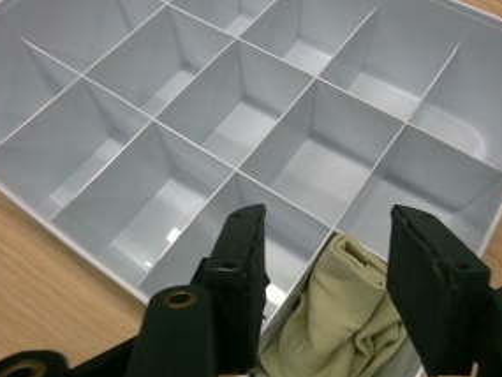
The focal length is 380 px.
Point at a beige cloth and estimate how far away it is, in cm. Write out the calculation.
Position in the image: (344, 333)
Endpoints: (299, 301), (386, 361)
Size in pixels = √((386 - 299)² + (361 - 301)²) = 106 px
Physical size ≈ 5.1 cm
Depth = focal length × physical size / size in pixels = 380 × 5.1 / 106 = 18.3 cm
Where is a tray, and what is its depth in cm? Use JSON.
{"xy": [344, 97], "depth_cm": 23.1}
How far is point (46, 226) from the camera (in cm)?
16.9
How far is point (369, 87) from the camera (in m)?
0.299
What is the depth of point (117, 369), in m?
0.068
